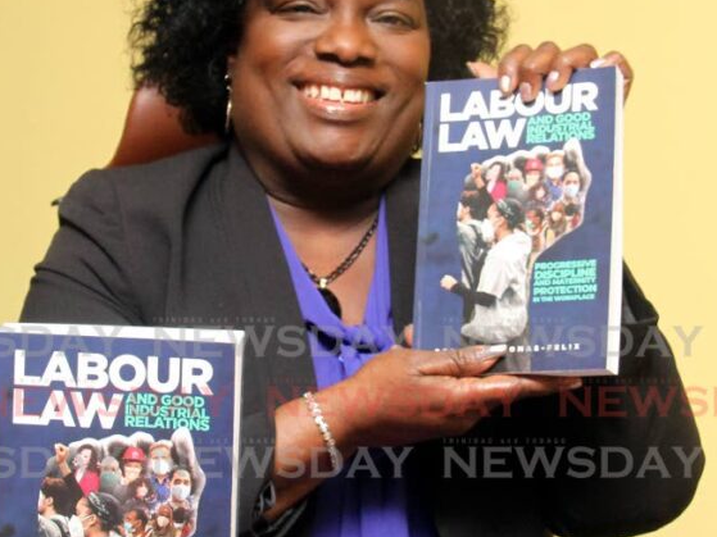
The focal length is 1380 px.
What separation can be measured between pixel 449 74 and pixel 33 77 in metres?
1.08

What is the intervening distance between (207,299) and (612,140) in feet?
1.52

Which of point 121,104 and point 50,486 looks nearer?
point 50,486

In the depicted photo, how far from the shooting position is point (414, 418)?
1154 millimetres

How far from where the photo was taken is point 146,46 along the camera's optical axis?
5.28 ft

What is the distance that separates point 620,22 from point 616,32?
0.05ft

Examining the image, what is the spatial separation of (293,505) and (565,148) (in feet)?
1.31

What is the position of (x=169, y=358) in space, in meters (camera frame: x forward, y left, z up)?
(0.87, 0.12, -0.06)

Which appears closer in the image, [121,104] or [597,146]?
[597,146]

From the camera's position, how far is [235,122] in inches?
59.0

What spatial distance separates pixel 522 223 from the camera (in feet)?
3.52

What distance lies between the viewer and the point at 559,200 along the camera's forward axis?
1.07 meters

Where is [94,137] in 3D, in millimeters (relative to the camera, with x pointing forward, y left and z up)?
(2378, 457, 226)

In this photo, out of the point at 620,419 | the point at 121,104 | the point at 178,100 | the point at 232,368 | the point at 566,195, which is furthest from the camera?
the point at 121,104

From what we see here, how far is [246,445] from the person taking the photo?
113cm

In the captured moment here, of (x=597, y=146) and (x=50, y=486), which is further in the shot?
(x=597, y=146)

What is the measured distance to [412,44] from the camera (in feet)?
4.69

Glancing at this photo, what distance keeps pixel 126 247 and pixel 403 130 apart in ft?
1.02

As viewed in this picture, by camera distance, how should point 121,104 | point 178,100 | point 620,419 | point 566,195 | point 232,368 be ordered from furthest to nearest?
point 121,104, point 178,100, point 620,419, point 566,195, point 232,368

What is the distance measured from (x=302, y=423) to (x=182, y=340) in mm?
307

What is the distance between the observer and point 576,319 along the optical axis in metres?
1.07

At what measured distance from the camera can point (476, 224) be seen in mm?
1090

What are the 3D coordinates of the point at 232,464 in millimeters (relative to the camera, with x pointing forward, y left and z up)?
(876, 80, -125)
